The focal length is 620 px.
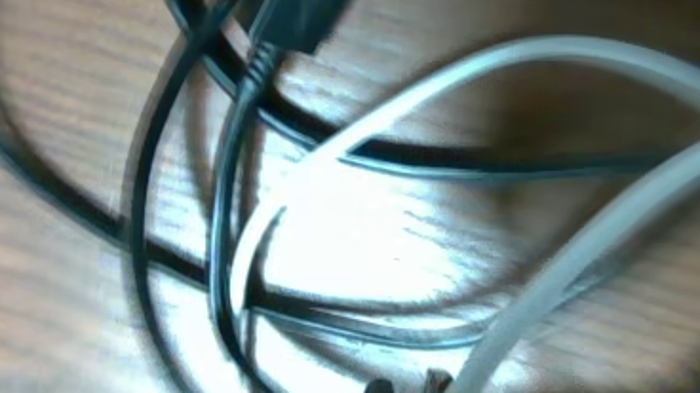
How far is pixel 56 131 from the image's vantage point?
0.14 metres

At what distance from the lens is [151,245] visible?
0.469 ft

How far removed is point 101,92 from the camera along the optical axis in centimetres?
13.5

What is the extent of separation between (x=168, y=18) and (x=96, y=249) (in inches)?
2.22

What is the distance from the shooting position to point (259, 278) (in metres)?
0.14

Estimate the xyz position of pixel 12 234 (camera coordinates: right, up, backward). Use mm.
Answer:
(-79, -9, -150)

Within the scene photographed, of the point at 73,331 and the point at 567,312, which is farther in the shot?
the point at 73,331

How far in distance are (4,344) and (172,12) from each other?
9.7cm

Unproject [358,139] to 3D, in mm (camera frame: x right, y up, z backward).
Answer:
(2, 11, -125)

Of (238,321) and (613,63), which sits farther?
(238,321)

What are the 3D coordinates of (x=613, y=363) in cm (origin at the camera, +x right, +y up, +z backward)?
(5.6, -3.5, -12.6)

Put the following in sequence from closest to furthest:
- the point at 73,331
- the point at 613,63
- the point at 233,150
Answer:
the point at 613,63 < the point at 233,150 < the point at 73,331

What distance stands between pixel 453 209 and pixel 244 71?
50 millimetres

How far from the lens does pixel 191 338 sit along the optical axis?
0.15 metres

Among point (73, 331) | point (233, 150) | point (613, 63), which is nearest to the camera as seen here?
point (613, 63)

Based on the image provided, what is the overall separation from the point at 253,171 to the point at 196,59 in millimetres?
25

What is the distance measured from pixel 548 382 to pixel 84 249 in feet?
0.36

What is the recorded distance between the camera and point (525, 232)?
0.12 metres

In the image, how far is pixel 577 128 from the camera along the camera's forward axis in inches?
4.52

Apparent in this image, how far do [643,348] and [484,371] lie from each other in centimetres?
3.4

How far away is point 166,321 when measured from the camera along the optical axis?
14.8cm

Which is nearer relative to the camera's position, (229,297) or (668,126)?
(668,126)

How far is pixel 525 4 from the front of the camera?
0.11 metres
